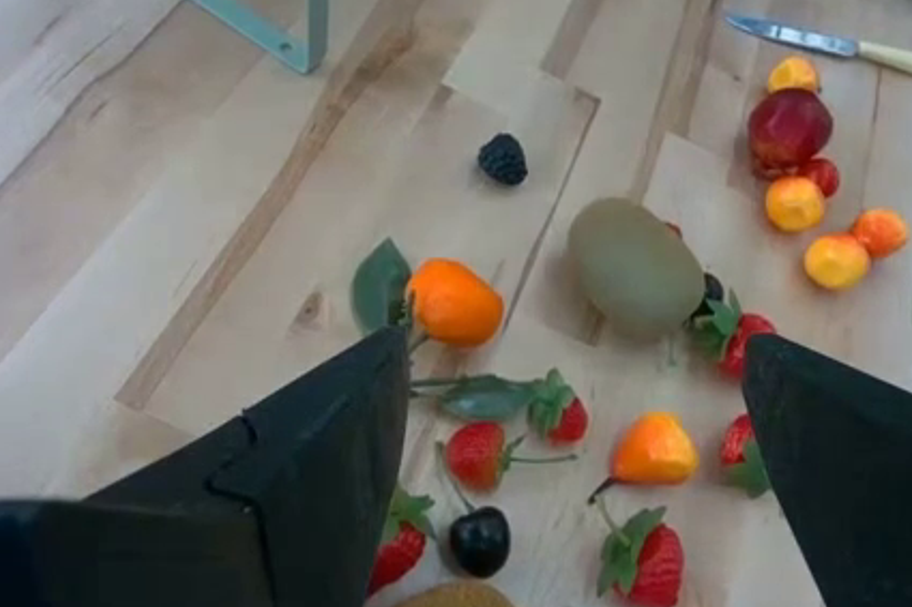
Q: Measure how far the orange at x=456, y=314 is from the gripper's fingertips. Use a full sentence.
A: The distance separating the orange at x=456, y=314 from the fingertips is 18.0 cm.
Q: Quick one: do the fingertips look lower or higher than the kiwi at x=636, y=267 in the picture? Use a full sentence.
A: The fingertips are lower in the picture.
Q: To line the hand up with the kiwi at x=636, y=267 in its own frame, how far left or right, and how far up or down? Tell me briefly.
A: The gripper should go 4.4 cm right and 6.6 cm down.
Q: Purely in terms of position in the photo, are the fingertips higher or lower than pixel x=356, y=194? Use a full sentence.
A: In the photo, the fingertips appear lower than pixel x=356, y=194.
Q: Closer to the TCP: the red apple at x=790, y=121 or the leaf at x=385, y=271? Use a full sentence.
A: Of the two candidates, the red apple at x=790, y=121 and the leaf at x=385, y=271, the one nearest the TCP is the leaf.
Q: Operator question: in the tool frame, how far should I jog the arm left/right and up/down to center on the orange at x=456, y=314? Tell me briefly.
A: You'd move 3.6 cm left and 7.1 cm down.
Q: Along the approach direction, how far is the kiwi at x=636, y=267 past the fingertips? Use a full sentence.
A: Along where the gripper points, the separation between its tips and the kiwi at x=636, y=267 is 19.9 cm.
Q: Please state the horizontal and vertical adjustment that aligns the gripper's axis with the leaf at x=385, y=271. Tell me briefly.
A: Move the gripper 7.1 cm left and 6.9 cm down.
